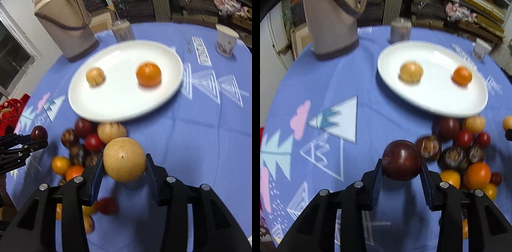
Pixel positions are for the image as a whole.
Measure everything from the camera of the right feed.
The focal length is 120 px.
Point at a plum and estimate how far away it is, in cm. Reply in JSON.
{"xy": [402, 160], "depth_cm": 9.4}
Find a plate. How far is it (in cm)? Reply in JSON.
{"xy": [440, 105], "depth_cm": 19.9}
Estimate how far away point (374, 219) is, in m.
0.124
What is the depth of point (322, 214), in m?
0.043
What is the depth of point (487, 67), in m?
0.334
